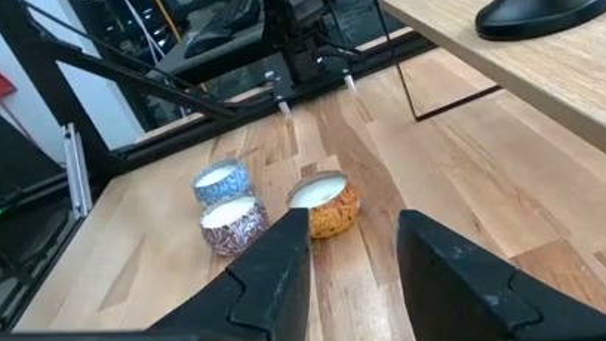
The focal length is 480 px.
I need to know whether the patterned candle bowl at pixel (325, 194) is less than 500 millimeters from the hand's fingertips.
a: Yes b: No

a

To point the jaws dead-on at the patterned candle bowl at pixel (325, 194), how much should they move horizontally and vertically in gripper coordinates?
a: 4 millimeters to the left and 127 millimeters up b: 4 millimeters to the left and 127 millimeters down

b

